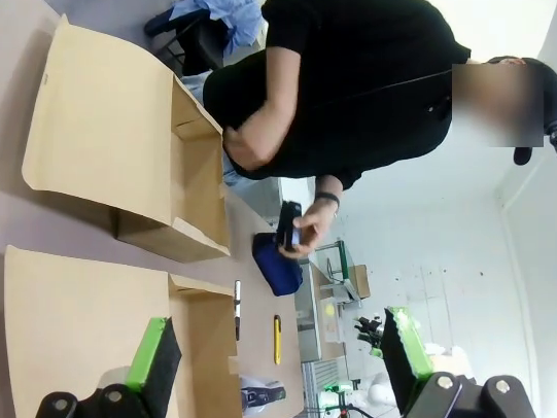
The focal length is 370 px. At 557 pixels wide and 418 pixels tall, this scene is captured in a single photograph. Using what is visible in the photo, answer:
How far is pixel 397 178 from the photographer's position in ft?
11.827

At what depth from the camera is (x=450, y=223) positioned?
369.7 cm

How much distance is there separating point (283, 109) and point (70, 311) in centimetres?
52.2

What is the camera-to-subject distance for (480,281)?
328.8 cm

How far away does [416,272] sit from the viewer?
3562mm

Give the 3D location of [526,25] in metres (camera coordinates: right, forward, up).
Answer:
(2.025, 2.307, 1.518)

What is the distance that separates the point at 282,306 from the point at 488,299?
296.5 cm

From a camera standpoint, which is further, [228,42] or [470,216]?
[470,216]

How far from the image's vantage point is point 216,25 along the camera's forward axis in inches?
85.81

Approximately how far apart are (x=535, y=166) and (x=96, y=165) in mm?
3645

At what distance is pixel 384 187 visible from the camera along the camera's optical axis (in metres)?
3.721

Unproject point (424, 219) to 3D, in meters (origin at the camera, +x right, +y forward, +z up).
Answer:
(1.577, 3.820, -0.109)

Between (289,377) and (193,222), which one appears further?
(289,377)

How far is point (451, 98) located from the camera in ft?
2.362

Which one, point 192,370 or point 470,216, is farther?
point 470,216

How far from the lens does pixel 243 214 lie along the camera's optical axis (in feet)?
3.093

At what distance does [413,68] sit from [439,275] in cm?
322.2

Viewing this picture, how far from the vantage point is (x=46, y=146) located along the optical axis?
1.018ft

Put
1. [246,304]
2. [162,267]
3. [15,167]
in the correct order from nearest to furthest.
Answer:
[15,167] → [162,267] → [246,304]

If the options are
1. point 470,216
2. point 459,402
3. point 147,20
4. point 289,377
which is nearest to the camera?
point 459,402

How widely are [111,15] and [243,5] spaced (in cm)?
78.5

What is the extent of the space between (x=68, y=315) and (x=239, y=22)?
2227mm

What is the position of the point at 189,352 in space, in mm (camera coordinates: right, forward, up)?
(-143, 562, -232)
